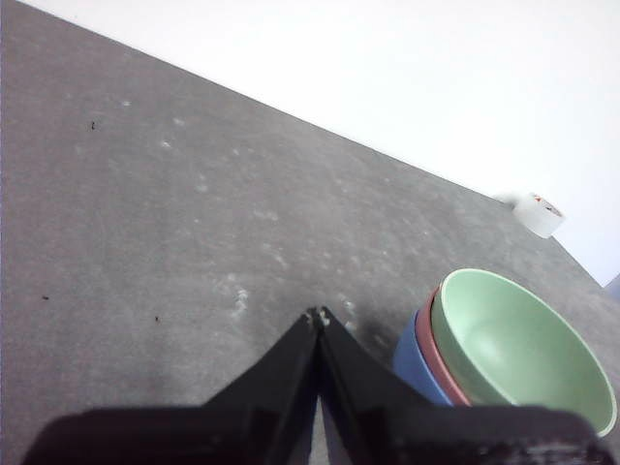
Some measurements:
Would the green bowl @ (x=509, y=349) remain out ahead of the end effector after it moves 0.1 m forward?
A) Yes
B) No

A)

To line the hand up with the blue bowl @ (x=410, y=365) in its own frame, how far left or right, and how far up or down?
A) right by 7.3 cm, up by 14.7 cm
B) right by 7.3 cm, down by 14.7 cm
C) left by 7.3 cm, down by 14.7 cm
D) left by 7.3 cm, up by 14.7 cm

B)

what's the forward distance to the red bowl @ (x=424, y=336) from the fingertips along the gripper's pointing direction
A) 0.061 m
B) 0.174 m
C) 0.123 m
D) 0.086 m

B)

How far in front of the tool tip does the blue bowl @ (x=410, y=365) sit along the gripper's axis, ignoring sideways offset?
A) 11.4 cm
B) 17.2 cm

B)

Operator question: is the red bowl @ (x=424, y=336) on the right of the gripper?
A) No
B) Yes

B)

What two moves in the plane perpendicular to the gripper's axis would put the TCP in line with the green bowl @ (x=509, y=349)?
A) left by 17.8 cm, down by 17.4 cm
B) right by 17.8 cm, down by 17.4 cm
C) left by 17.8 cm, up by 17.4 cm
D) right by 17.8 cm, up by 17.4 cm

B)

